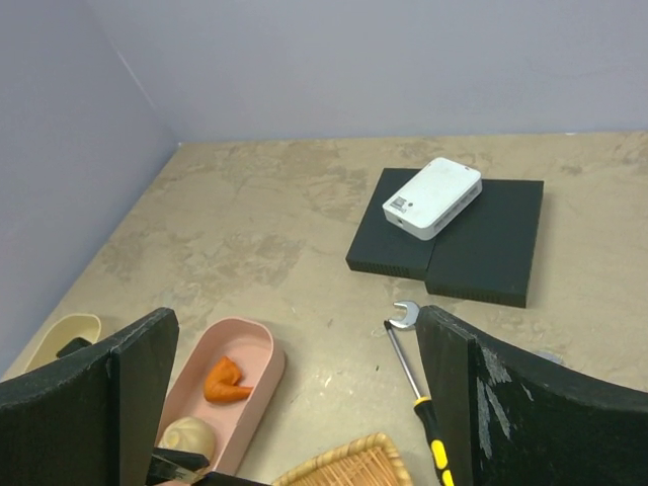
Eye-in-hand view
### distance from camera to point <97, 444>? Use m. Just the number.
0.086

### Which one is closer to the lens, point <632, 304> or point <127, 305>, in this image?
point <632, 304>

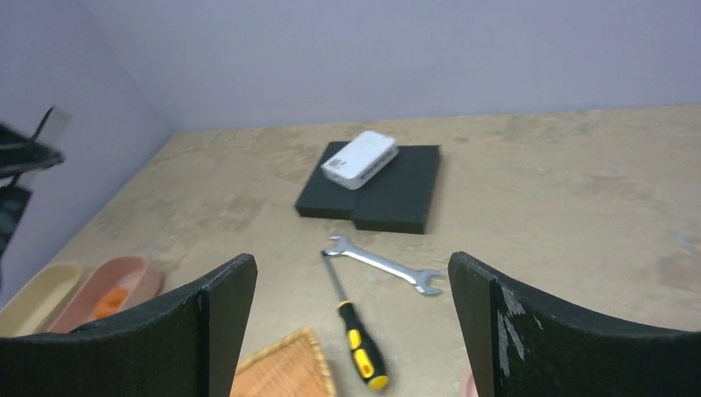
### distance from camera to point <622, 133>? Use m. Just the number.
0.508

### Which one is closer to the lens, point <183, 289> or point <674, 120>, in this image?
point <183, 289>

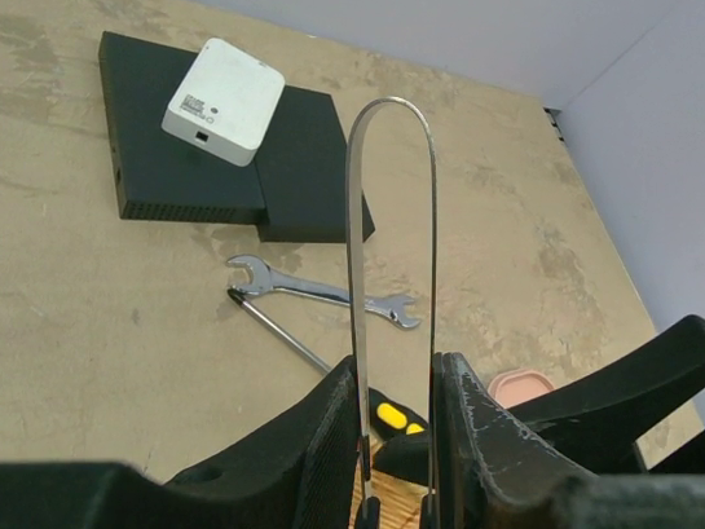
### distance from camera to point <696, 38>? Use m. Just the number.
0.709

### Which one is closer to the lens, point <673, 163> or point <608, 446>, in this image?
point <608, 446>

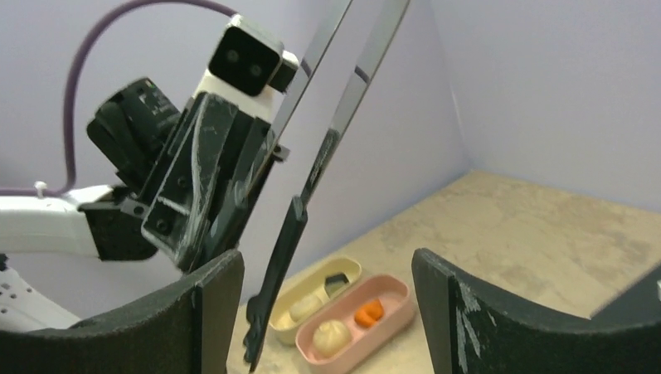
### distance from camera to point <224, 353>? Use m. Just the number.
0.117

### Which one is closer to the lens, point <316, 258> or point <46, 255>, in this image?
point <46, 255>

